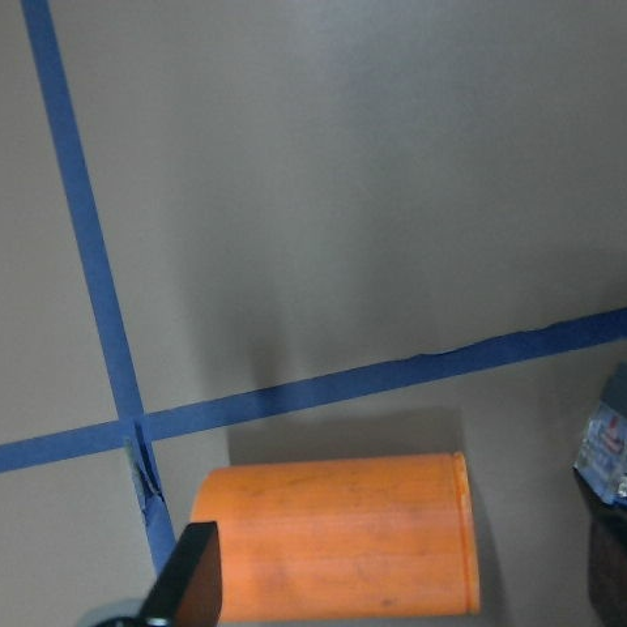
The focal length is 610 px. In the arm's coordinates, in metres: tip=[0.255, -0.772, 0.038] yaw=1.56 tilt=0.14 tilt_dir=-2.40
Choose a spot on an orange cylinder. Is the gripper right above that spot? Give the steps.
Orange cylinder: pixel (344, 538)
Where the gripper would land: (399, 525)
Gap right in the picture ≈ -0.015 m
Gap up in the picture ≈ -0.004 m
Picture right, in the arm's axes = (cos(yaw), sin(yaw)) = (cos(1.56), sin(1.56)) = (0.011, 1.000)
Picture up, in the arm's axes = (-sin(yaw), cos(yaw)) = (-1.000, 0.011)
Move = gap right × picture right + gap up × picture up = -0.015 × (0.011, 1.000) + (-0.004) × (-1.000, 0.011) = (0.004, -0.015) m
Goal = tip + move = (0.255, -0.772) + (0.004, -0.015) = (0.259, -0.787) m
Length of the move = √(0.004² + (-0.015)²) = 0.016 m
Lined up (within 0.02 m)? 0.016 < 0.02, so yes
